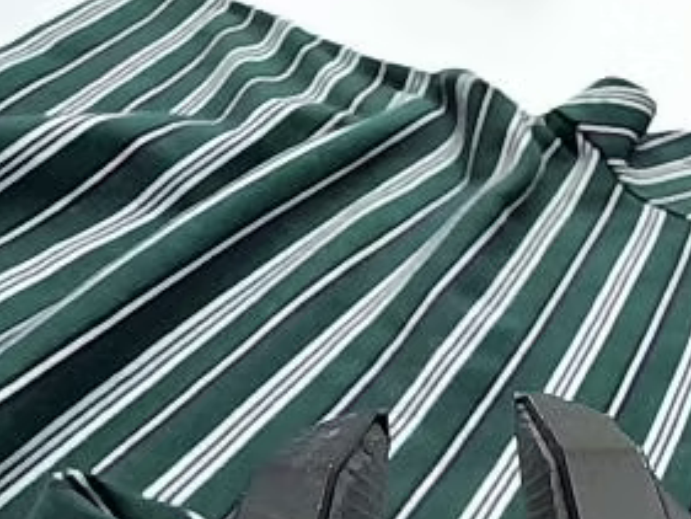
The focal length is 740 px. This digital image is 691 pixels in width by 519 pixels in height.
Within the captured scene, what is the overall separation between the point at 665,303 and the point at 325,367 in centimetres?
13.8

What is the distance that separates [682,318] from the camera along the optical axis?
0.278 metres

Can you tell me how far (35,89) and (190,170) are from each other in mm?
90

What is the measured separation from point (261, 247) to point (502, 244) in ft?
0.315

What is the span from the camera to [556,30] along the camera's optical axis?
1.527 ft

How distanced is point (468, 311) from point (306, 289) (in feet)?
0.194

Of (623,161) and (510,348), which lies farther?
(623,161)

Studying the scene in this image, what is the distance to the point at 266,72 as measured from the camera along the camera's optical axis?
1.244ft

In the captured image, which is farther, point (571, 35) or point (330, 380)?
point (571, 35)

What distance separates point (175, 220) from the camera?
275 mm

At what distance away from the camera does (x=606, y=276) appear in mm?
293

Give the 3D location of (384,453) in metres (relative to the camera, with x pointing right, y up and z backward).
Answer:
(0.005, -0.025, -0.092)

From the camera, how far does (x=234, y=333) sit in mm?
247

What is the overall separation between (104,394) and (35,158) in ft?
0.347

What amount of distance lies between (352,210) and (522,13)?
0.238 m

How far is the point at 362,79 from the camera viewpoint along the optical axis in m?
0.381

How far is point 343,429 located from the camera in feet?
0.283

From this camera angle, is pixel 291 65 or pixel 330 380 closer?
pixel 330 380

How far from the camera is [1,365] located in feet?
0.704

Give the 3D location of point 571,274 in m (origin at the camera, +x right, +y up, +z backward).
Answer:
(0.089, -0.006, -0.293)

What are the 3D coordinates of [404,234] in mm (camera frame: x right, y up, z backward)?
(23, 9, -296)
